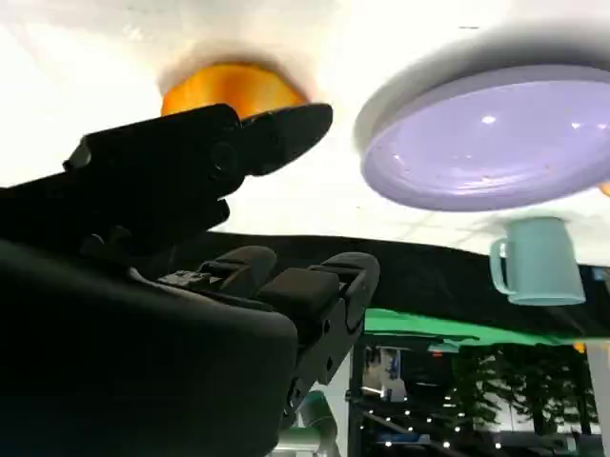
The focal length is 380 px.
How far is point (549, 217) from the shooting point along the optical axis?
438 mm

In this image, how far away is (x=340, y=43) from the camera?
20.9cm

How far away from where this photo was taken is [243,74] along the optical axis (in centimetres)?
22.6

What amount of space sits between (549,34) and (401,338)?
1.233 m

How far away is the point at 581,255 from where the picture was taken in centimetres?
58.2

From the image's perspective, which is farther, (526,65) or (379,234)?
(379,234)

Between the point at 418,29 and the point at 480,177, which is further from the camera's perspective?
the point at 480,177

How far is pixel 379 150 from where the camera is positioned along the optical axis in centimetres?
29.4

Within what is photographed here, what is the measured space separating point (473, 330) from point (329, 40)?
38.02 inches

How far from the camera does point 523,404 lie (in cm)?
389.4

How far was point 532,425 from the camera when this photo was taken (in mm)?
3864

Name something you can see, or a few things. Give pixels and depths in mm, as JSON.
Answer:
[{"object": "plate", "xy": [497, 143], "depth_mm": 295}]

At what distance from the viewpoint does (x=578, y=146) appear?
0.282 m

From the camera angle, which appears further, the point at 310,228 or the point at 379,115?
the point at 310,228

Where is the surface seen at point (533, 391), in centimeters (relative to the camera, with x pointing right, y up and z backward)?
(239.6, -168.5, -388.3)

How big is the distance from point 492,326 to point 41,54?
1006mm

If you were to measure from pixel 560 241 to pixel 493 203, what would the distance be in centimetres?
14.7

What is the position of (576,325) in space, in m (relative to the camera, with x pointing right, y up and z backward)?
(0.691, -0.239, -0.943)
